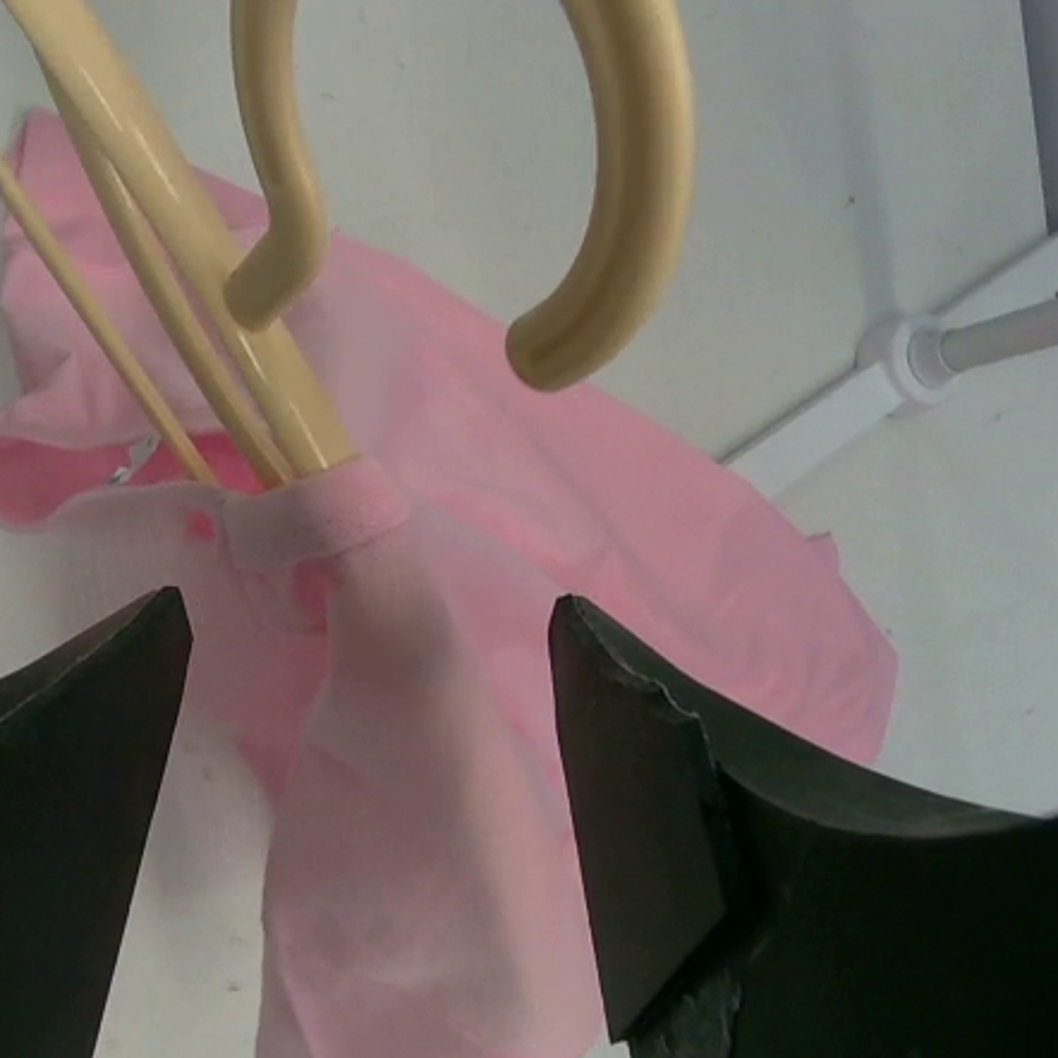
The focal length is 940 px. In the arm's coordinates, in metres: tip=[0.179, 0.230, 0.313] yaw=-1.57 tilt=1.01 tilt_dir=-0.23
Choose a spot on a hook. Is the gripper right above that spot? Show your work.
Hook: at (611, 156)
Spot straight below the gripper: (361, 608)
Offset right in the image ≈ 0.001 m
Offset up in the image ≈ 0.045 m
Image right, in the arm's axes = (cos(yaw), sin(yaw)) = (cos(-1.57), sin(-1.57)) = (0.001, -1.000)
Image up, in the arm's axes = (-sin(yaw), cos(yaw)) = (1.000, 0.001)
Move = offset right × image right + offset up × image up = 0.001 × (0.001, -1.000) + 0.045 × (1.000, 0.001) = (0.045, -0.001) m
Goal = tip + move = (0.179, 0.230) + (0.045, -0.001) = (0.224, 0.229) m
Length of the move = √(0.045² + (-0.001)²) = 0.045 m
Lined up (within 0.02 m)? 0.045 ≥ 0.02, so no
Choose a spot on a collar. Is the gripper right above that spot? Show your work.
Collar: at (319, 515)
Spot straight below the gripper: (361, 608)
Offset right in the image ≈ -0.008 m
Offset up in the image ≈ 0.015 m
Image right, in the arm's axes = (cos(yaw), sin(yaw)) = (cos(-1.57), sin(-1.57)) = (0.001, -1.000)
Image up, in the arm's axes = (-sin(yaw), cos(yaw)) = (1.000, 0.001)
Move = offset right × image right + offset up × image up = -0.008 × (0.001, -1.000) + 0.015 × (1.000, 0.001) = (0.015, 0.008) m
Goal = tip + move = (0.179, 0.230) + (0.015, 0.008) = (0.194, 0.238) m
Length of the move = √(0.015² + 0.008²) = 0.017 m
Lined up (within 0.02 m)? 0.017 < 0.02, so yes
